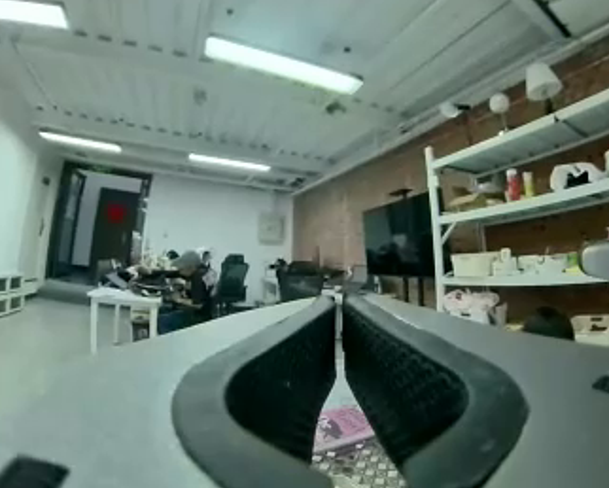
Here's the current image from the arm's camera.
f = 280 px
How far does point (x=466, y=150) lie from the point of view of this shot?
roughly 1733 millimeters
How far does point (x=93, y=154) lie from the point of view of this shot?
roughly 4368 millimeters
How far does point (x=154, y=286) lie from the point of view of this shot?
roughly 2456 millimeters
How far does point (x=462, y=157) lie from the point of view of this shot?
roughly 1782 millimeters
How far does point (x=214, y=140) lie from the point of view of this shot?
roughly 4205 millimeters
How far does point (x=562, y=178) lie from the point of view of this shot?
roughly 1193 millimeters
